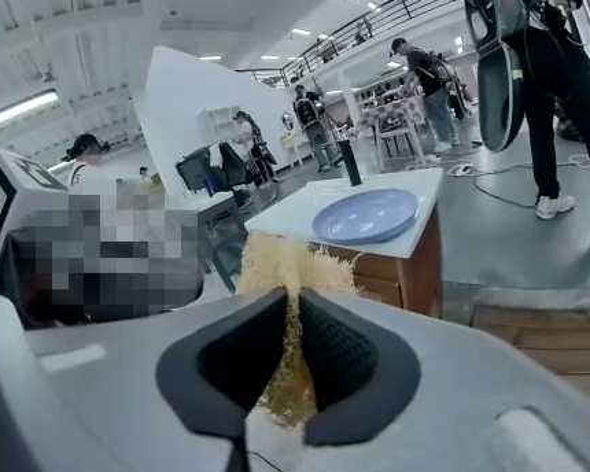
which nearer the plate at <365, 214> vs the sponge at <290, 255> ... the sponge
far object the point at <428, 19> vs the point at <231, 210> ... the point at <428, 19>
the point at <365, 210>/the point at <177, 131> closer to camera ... the point at <365, 210>
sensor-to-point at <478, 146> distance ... 172 cm
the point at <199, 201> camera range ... 177 cm
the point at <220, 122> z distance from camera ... 334 cm
